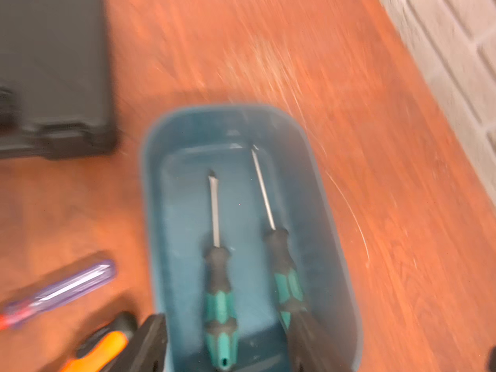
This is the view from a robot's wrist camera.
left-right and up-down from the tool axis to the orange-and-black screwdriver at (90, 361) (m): left 0.11, then down 0.13
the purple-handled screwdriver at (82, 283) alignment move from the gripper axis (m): left 0.13, then down 0.10
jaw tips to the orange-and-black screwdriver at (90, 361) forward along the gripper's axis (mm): 59
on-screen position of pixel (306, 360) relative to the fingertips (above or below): below
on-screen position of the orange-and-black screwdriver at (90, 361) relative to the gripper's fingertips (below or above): below
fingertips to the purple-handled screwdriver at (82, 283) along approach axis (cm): 10
